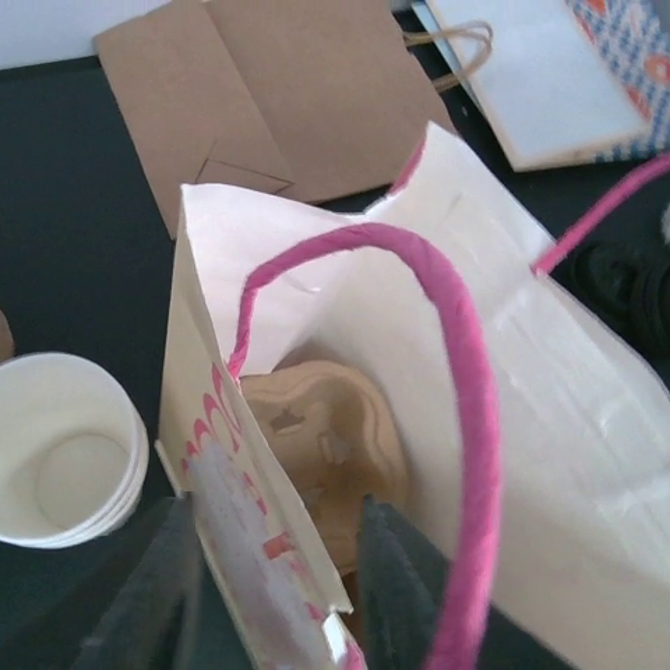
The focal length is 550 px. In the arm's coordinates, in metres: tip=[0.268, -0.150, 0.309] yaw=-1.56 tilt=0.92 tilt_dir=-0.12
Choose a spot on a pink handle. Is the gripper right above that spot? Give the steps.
Pink handle: at (466, 596)
Going straight down, the gripper lands at: (208, 585)
Gap right in the picture ≈ 0.014 m
Gap up in the picture ≈ -0.012 m
Picture right, in the arm's axes = (cos(yaw), sin(yaw)) = (cos(-1.56), sin(-1.56)) = (0.011, -1.000)
Picture up, in the arm's axes = (-sin(yaw), cos(yaw)) = (1.000, 0.011)
Move = gap right × picture right + gap up × picture up = 0.014 × (0.011, -1.000) + (-0.012) × (1.000, 0.011) = (-0.012, -0.014) m
Target = tip + move = (0.268, -0.150) + (-0.012, -0.014) = (0.256, -0.164) m
Length of the move = √((-0.012)² + (-0.014)²) = 0.018 m
Lined up (within 0.02 m)? 0.018 < 0.02, so yes
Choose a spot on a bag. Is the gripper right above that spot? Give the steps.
Bag: at (610, 538)
Going straight down, the gripper lands at: (208, 585)
Gap right in the picture ≈ 0.135 m
Gap up in the picture ≈ 0.010 m
Picture right, in the arm's axes = (cos(yaw), sin(yaw)) = (cos(-1.56), sin(-1.56)) = (0.011, -1.000)
Picture up, in the arm's axes = (-sin(yaw), cos(yaw)) = (1.000, 0.011)
Move = gap right × picture right + gap up × picture up = 0.135 × (0.011, -1.000) + 0.010 × (1.000, 0.011) = (0.011, -0.135) m
Target = tip + move = (0.268, -0.150) + (0.011, -0.135) = (0.279, -0.285) m
Length of the move = √(0.011² + (-0.135)²) = 0.135 m
Lined up (within 0.02 m)? 0.135 ≥ 0.02, so no
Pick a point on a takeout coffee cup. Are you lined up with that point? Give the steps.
Takeout coffee cup: at (42, 445)
Going straight down, the gripper lands at: (208, 585)
Gap right in the picture ≈ -0.110 m
Gap up in the picture ≈ 0.076 m
Picture right, in the arm's axes = (cos(yaw), sin(yaw)) = (cos(-1.56), sin(-1.56)) = (0.011, -1.000)
Picture up, in the arm's axes = (-sin(yaw), cos(yaw)) = (1.000, 0.011)
Move = gap right × picture right + gap up × picture up = -0.110 × (0.011, -1.000) + 0.076 × (1.000, 0.011) = (0.075, 0.111) m
Target = tip + move = (0.268, -0.150) + (0.075, 0.111) = (0.343, -0.039) m
Length of the move = √(0.075² + 0.111²) = 0.134 m
Lined up (within 0.02 m)? 0.134 ≥ 0.02, so no
